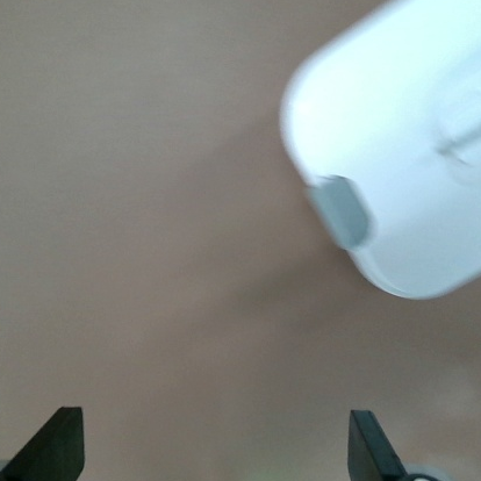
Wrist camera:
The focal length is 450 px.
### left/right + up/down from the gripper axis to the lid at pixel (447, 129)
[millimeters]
178 millimeters right; 144 millimeters up

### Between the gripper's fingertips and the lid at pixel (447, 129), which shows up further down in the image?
the gripper's fingertips

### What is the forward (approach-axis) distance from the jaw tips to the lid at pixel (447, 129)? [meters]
0.223 meters

